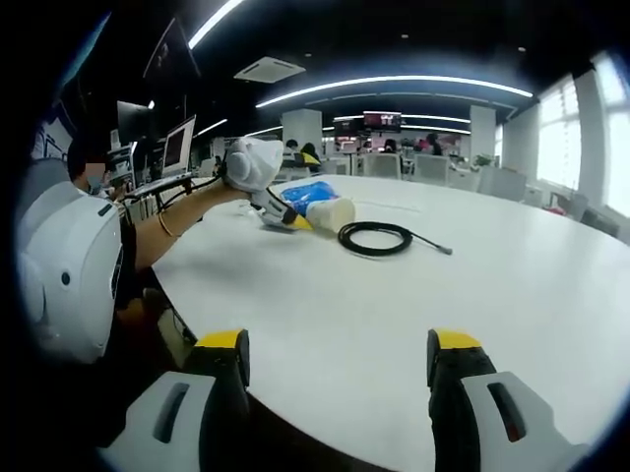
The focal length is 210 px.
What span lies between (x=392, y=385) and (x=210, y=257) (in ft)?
1.144

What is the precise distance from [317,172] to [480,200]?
9.042 ft

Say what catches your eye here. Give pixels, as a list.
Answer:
- round white tabletop (512, 295)

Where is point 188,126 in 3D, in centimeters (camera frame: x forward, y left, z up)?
(61.3, 60.2, 47.4)

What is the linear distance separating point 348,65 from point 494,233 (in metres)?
4.244

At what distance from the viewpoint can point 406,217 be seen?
506 mm

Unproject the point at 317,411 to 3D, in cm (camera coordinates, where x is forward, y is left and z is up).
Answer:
(11.4, 1.2, -12.5)

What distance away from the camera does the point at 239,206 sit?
2.126ft

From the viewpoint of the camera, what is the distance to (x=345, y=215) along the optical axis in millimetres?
407

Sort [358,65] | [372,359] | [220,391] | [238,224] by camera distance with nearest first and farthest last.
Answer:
1. [220,391]
2. [372,359]
3. [238,224]
4. [358,65]

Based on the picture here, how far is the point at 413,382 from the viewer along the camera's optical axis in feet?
0.431

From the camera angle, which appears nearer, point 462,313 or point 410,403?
point 410,403

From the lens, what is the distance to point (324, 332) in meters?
0.190

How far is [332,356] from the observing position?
163mm

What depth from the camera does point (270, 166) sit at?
0.253 m

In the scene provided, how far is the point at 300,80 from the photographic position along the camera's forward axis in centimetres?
355.8

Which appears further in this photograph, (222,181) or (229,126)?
(229,126)

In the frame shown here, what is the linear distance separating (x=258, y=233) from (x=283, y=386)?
13.53 inches
